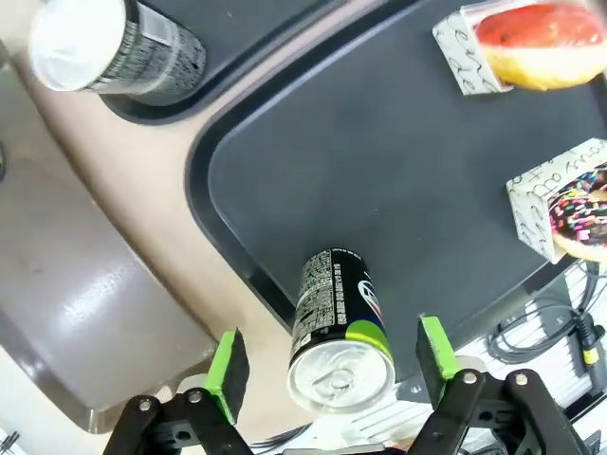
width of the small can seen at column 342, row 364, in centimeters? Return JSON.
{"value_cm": 4.8}
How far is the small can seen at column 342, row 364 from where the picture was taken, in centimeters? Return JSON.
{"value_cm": 15.4}
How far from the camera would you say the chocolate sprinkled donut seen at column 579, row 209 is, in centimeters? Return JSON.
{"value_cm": 17.5}
